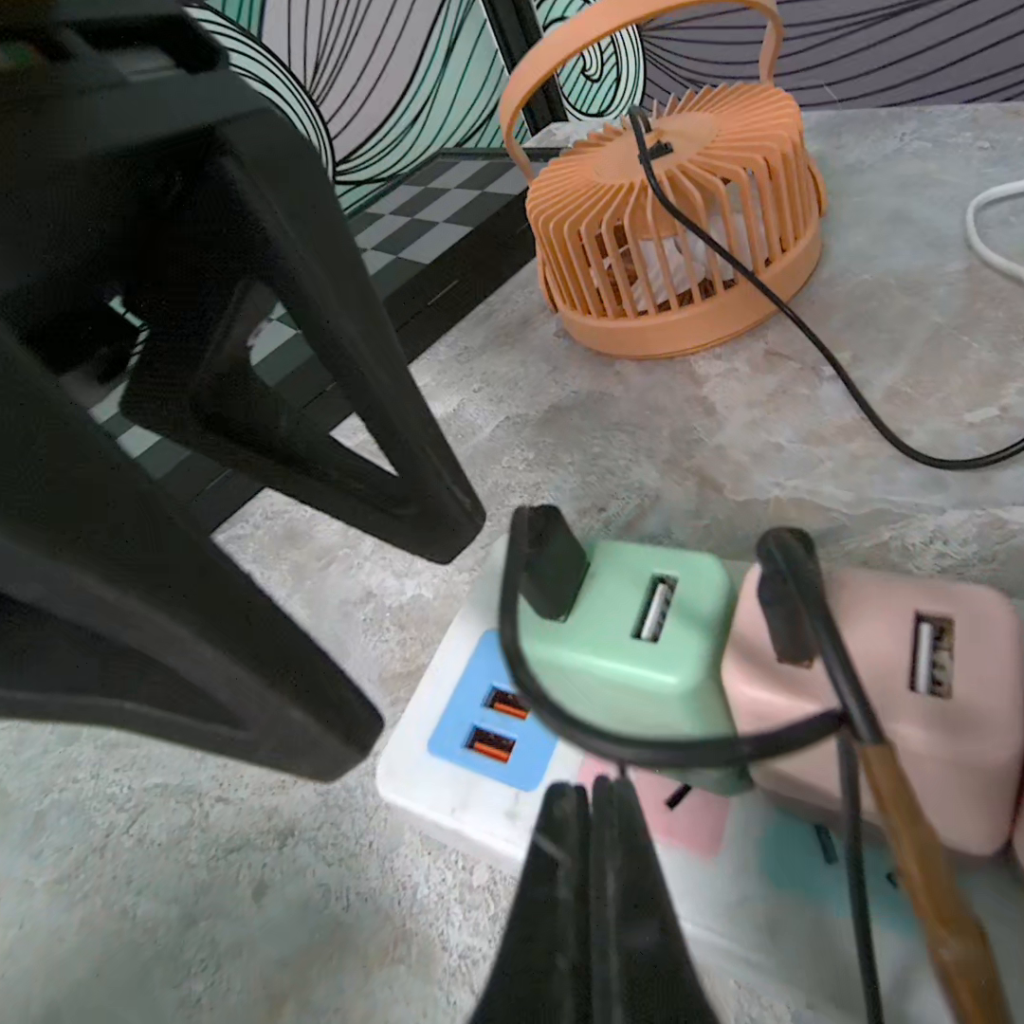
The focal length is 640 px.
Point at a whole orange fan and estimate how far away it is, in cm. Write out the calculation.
Pixel: (670, 237)
Edge pixels: (526, 203), (802, 130)
Apparent span = sqrt((802 - 526)^2 + (203 - 130)^2) = 285 px
Actual span: about 12.5 cm
Distance from the camera = focal length * actual span / apparent span = 640 * 12.5 / 285 = 28.1 cm
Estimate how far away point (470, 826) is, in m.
0.150
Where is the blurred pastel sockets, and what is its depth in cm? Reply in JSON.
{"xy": [686, 823], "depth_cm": 13.0}
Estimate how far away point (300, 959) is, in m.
0.174
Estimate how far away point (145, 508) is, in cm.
7.9
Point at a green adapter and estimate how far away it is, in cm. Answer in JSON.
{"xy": [622, 665], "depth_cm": 10.9}
